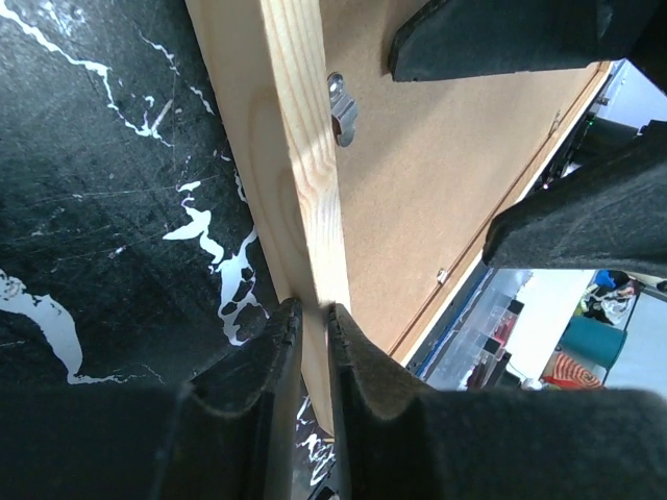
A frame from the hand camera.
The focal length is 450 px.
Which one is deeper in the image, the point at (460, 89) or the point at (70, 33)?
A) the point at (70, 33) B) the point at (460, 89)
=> B
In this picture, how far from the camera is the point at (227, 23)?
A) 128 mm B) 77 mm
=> B
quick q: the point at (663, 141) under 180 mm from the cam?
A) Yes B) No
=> A
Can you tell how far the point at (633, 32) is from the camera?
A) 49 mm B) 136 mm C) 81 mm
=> B
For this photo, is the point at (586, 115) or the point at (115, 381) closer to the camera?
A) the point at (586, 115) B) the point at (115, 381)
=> B
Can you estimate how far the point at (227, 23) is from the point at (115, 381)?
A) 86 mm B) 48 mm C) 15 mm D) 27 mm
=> A
